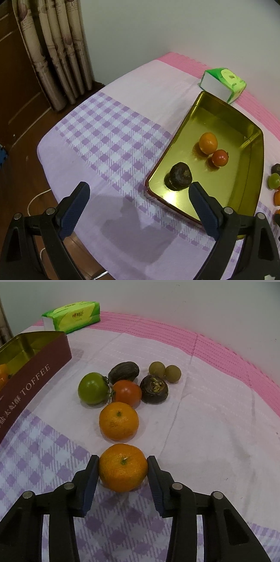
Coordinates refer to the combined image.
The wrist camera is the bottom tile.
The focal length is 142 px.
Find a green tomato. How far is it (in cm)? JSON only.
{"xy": [93, 388], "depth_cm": 14.7}
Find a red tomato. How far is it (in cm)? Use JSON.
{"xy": [126, 393], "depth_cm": 14.8}
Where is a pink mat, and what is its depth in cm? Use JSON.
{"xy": [219, 353], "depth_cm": 25.5}
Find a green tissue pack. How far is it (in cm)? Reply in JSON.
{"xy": [73, 317], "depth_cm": 25.9}
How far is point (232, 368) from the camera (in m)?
0.228
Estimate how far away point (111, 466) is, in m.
0.102
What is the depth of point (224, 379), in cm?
20.6
